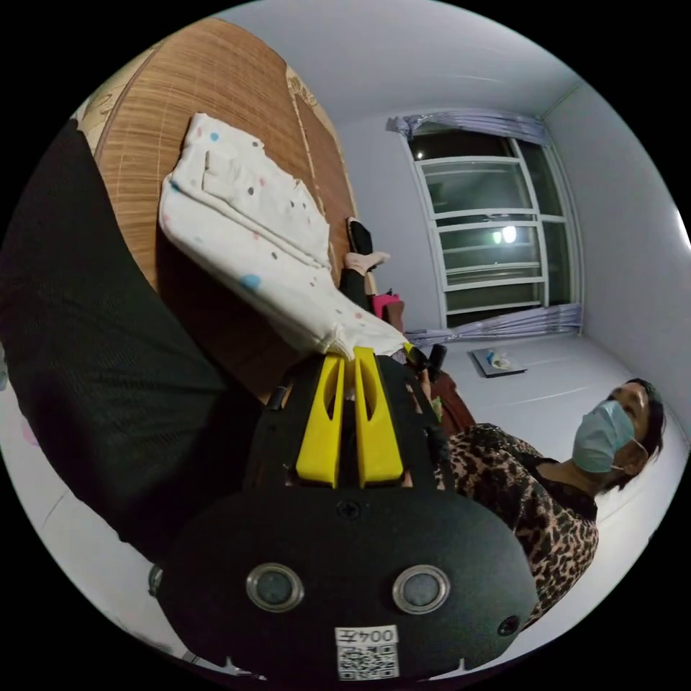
How much distance separates the camera from the point at (499,340)?
2.40 m.
From the viewpoint of this shot, is the point at (435,266) under 1 m away? (Y/N)
N.
what's the real distance the point at (400,222) to the point at (403,222)
0.04 m.
Camera distance of the point at (394,224)?
2.27 m.
Say the depth of the point at (400,222).
2.24 m.
